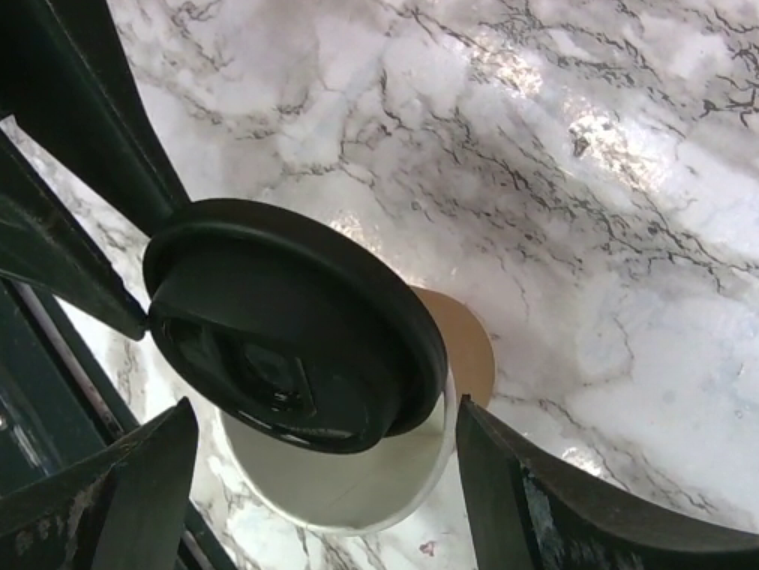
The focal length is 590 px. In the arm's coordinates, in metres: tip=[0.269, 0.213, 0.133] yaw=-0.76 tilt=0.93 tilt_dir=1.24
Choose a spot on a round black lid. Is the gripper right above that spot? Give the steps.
Round black lid: pixel (293, 324)
Spot straight below the gripper: (331, 418)
Error right in the picture ≈ 0.003 m
Error up in the picture ≈ 0.025 m
Picture right, in the arm's axes = (cos(yaw), sin(yaw)) = (cos(-0.76), sin(-0.76)) = (0.725, -0.689)
Picture up, in the arm's axes = (-sin(yaw), cos(yaw)) = (0.689, 0.725)
Move = error right · picture right + error up · picture up = 0.003 · (0.725, -0.689) + 0.025 · (0.689, 0.725) = (0.019, 0.016) m
Goal = tip + move = (0.269, 0.213) + (0.019, 0.016) = (0.288, 0.229) m
Length of the move = √(0.019² + 0.016²) = 0.025 m
Lined up (within 0.02 m)? 0.025 ≥ 0.02, so no
